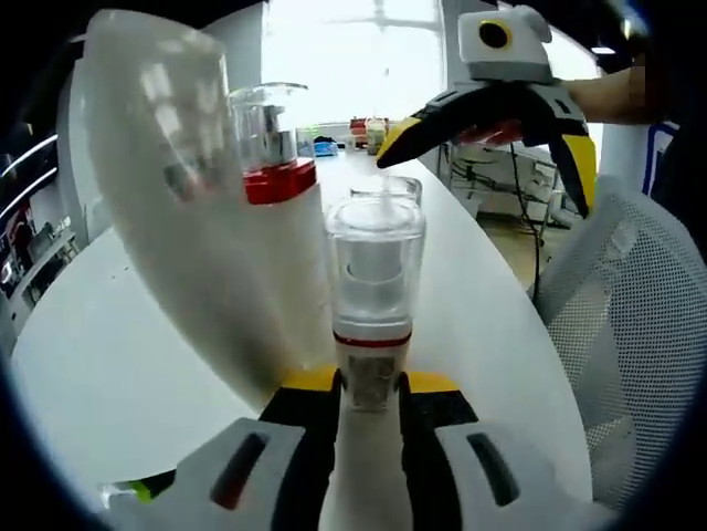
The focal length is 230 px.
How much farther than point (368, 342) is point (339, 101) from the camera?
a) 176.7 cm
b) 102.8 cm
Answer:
a) 176.7 cm
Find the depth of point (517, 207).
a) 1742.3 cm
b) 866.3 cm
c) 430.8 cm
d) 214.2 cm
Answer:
d) 214.2 cm
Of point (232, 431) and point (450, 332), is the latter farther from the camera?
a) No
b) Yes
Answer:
b) Yes
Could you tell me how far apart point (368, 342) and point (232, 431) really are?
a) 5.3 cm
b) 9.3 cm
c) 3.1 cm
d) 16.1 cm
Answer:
a) 5.3 cm
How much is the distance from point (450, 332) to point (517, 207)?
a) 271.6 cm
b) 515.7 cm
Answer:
a) 271.6 cm
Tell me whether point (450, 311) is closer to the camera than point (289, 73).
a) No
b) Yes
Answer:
b) Yes
